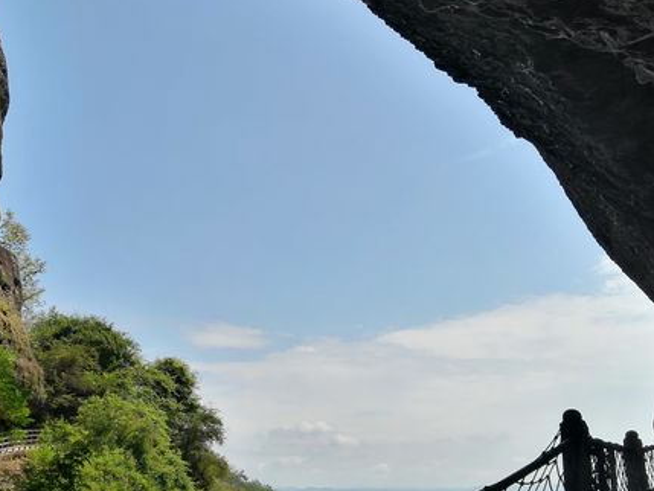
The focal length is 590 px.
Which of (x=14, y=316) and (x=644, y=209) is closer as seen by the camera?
(x=644, y=209)

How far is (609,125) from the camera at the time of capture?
22.3 feet

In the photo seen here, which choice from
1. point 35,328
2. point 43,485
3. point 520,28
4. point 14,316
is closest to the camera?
point 520,28

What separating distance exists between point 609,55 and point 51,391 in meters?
28.4

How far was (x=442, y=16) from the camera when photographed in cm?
624

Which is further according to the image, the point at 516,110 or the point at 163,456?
the point at 163,456

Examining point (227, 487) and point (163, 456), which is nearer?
point (163, 456)

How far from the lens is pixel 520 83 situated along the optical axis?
721cm

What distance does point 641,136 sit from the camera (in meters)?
6.74

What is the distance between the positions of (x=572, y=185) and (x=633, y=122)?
3276mm

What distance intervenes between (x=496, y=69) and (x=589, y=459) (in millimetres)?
4507

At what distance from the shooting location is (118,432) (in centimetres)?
2196

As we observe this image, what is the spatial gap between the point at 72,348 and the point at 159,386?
5161 mm

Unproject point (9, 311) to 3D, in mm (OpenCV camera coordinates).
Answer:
(-12513, 2624, 22646)

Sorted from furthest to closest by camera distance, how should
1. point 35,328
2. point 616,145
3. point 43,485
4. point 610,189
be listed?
point 35,328, point 43,485, point 610,189, point 616,145

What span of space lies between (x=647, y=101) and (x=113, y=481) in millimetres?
18131

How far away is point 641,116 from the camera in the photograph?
6553mm

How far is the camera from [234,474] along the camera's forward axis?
53196mm

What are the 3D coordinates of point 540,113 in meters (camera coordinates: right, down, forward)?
(2.76, -1.71, 7.84)

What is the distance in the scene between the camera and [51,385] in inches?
1104

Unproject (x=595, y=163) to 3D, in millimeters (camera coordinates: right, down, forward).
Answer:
(3486, -1055, 7879)

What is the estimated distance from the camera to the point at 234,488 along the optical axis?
43.9 meters

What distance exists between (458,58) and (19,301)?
25.9 meters
